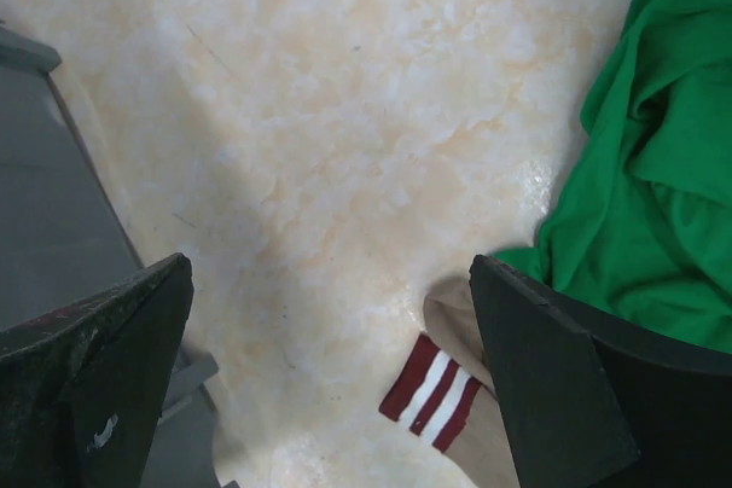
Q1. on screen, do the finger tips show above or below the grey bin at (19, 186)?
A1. below

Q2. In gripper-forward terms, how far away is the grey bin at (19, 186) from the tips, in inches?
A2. 5.6 inches

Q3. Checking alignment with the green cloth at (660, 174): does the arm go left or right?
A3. right

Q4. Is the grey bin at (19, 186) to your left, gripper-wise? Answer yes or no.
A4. yes

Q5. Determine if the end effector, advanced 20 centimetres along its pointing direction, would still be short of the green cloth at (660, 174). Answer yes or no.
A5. no

